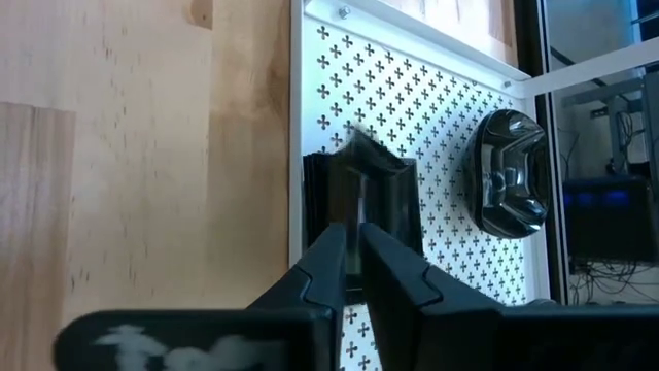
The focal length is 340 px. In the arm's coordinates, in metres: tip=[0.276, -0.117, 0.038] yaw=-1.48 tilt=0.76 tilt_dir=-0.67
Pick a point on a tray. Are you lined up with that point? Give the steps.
Tray: pixel (413, 93)
Where the gripper would land if it went straight down: (291, 240)
Offset right in the picture ~ 0.084 m
Offset up in the picture ~ 0.091 m
Picture right, in the arm's axes = (cos(yaw), sin(yaw)) = (cos(-1.48), sin(-1.48)) = (0.091, -0.996)
Picture up, in the arm's axes = (-sin(yaw), cos(yaw)) = (0.996, 0.091)
Move = offset right * picture right + offset up * picture up = 0.084 * (0.091, -0.996) + 0.091 * (0.996, 0.091) = (0.098, -0.075) m
New position = tip + move = (0.276, -0.117) + (0.098, -0.075) = (0.374, -0.192) m
Length of the move = sqrt(0.098**2 + (-0.075)**2) = 0.123 m
Lined up (within 0.02 m)? 0.123 >= 0.02, so no
